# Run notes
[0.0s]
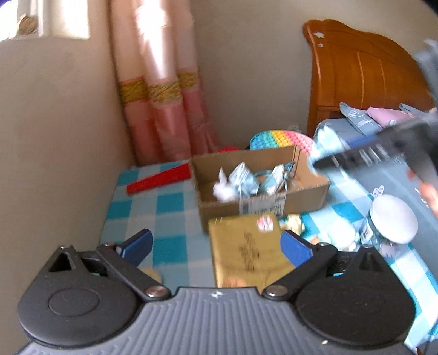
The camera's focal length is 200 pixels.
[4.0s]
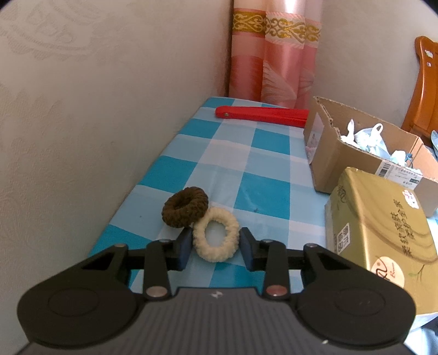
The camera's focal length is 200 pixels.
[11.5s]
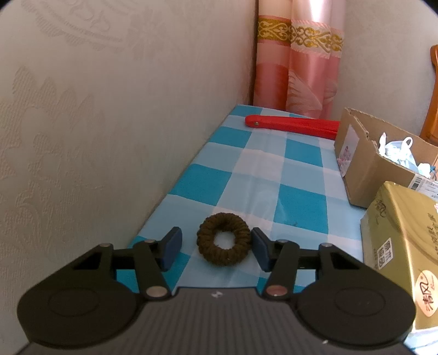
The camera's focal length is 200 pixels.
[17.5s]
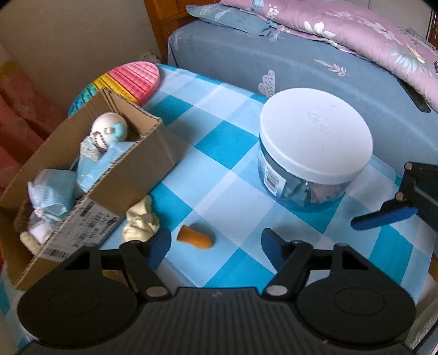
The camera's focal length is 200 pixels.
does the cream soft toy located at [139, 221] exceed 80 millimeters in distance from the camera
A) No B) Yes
B)
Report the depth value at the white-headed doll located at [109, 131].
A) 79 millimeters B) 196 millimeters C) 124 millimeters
B)
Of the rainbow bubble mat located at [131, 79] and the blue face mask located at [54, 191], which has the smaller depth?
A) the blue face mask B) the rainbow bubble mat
A)
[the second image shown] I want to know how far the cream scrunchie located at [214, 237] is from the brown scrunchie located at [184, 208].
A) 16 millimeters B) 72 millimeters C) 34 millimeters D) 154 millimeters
C)
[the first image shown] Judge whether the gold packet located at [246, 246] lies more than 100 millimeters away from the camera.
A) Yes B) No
A)
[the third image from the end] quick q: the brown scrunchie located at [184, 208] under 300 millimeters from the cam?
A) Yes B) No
A)
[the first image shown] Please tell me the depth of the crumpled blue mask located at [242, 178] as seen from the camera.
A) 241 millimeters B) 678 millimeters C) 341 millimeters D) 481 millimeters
C)
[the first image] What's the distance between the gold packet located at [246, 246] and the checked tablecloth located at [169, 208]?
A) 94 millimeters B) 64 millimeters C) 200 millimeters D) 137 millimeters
C)
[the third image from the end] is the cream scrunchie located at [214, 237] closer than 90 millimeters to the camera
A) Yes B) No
B)
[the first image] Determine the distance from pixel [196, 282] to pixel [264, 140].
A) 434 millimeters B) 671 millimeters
A)
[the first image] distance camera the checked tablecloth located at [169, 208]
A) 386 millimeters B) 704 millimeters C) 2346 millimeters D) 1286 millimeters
A)
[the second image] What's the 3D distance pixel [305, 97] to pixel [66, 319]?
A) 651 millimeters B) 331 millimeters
A)
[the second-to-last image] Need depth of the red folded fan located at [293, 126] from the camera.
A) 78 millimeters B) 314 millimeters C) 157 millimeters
B)
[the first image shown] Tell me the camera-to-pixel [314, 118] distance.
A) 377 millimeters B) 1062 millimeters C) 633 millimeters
B)
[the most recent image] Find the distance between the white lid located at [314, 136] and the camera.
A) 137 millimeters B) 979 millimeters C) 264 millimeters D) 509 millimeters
A)
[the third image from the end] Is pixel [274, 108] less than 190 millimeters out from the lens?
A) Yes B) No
B)
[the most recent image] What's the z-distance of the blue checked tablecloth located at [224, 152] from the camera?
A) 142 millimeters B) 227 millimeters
B)
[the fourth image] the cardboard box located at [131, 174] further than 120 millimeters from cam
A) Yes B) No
A)
